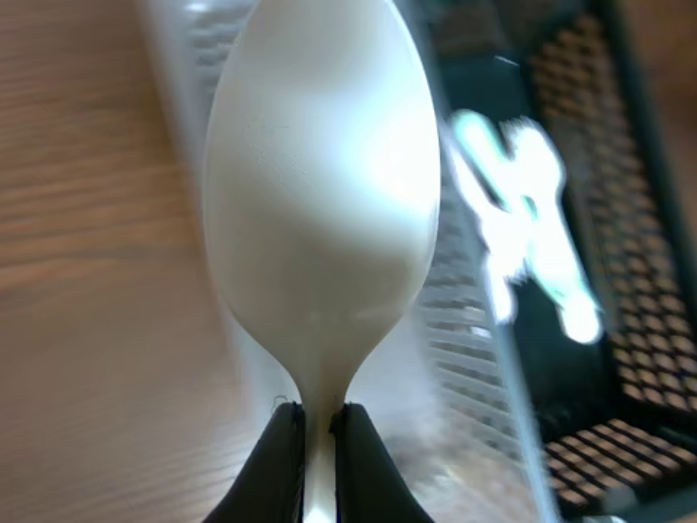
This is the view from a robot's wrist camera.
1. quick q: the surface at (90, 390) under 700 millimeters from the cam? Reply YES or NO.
YES
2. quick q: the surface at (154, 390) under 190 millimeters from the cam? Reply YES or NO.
NO
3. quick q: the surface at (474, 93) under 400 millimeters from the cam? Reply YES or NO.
YES
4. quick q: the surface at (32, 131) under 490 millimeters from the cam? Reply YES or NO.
YES
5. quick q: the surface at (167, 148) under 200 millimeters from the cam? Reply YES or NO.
NO
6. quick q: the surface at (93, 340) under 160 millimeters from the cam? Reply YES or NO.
NO
